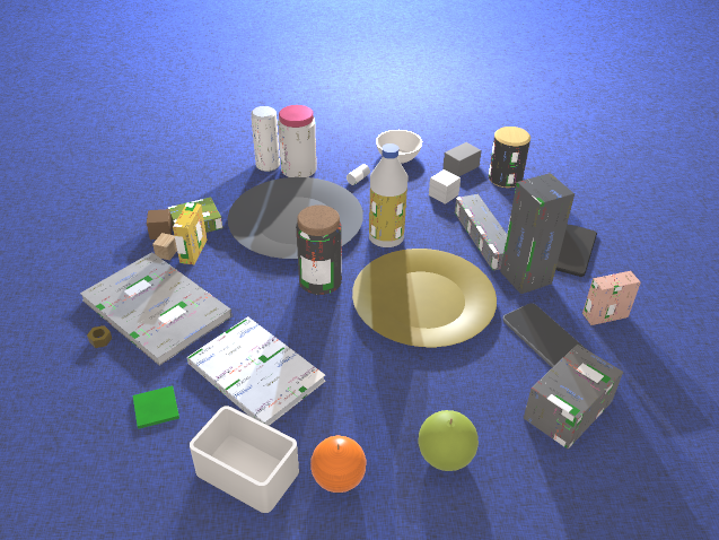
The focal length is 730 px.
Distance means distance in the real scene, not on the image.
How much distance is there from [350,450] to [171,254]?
587 millimetres

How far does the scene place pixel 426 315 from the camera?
1.259 m

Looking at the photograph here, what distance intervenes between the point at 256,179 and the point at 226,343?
49.9cm

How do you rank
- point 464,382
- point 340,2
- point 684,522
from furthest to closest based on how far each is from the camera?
point 340,2, point 464,382, point 684,522

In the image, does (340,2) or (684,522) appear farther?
(340,2)

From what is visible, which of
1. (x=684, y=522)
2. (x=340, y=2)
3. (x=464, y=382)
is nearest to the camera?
(x=684, y=522)

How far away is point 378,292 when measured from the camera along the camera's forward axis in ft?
4.263

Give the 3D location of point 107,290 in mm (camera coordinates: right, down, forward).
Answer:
(-441, 37, 1277)

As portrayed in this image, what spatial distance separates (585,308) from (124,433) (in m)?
0.779

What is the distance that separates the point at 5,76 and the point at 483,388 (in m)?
1.534

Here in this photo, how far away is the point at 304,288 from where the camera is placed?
1299 millimetres

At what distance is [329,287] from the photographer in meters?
1.287

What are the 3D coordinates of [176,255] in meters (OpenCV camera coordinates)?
(-0.346, -0.027, 1.378)

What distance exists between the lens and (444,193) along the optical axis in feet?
4.917

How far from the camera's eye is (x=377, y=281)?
1.316 meters

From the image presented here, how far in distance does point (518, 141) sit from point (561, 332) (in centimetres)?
45.1

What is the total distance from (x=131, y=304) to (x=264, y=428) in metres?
0.393

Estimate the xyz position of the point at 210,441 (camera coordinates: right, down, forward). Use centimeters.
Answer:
(-21.0, 24.1, 102.3)

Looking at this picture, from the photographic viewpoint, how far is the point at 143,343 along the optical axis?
1183 mm

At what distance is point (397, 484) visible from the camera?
1014 millimetres

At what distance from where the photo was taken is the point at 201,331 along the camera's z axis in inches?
47.90
